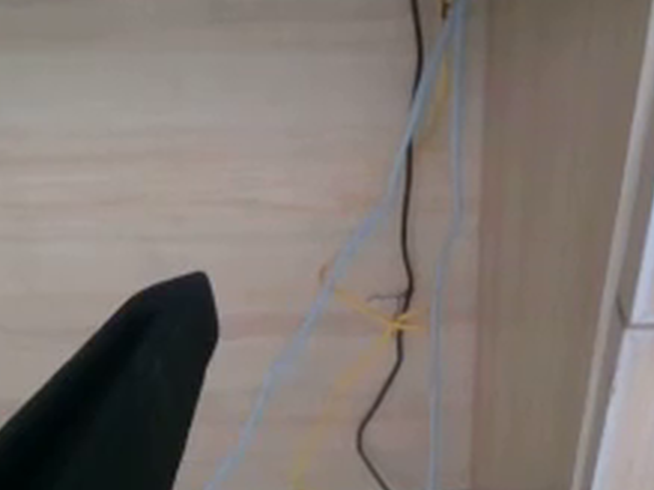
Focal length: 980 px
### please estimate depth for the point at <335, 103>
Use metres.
0.791 metres

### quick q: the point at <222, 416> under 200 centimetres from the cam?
Yes

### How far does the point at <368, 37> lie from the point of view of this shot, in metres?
0.748 metres

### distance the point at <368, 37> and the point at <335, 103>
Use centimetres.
6.5 centimetres

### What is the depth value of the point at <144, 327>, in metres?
0.119 metres

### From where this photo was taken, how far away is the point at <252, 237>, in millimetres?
892 millimetres

